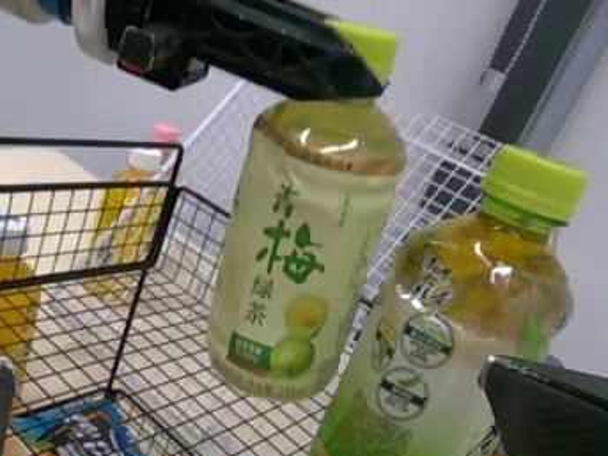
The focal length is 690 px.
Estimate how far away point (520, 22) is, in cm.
69.3
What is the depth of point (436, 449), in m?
0.242
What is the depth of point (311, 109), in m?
0.252
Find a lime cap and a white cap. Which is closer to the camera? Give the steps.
Lime cap: pixel (529, 180), depth: about 21.1 cm
White cap: pixel (6, 233), depth: about 39.5 cm
Comparison: 21.1 < 39.5
Closer: lime cap
